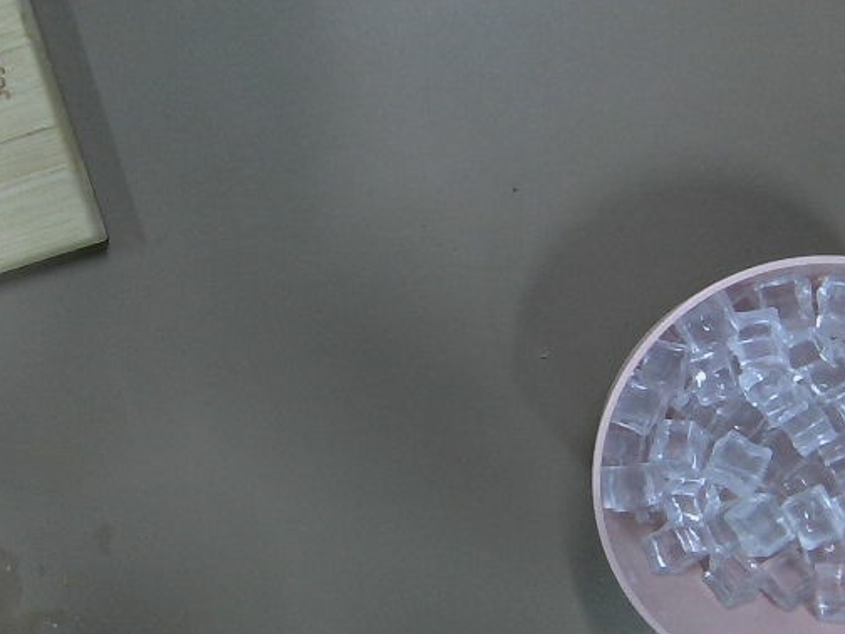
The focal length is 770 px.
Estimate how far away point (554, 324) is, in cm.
43.5
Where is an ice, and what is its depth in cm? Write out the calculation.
Position in the image: (839, 579)
Edge pixels: (841, 564), (841, 623)
Span in the image = 623 - 564 = 59 px
Actual span ≈ 2.9 cm
Depth = focal length × actual span / span in the image = 770 × 2.9 / 59 = 37.8 cm
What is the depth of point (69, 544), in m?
0.457
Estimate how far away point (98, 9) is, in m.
0.425
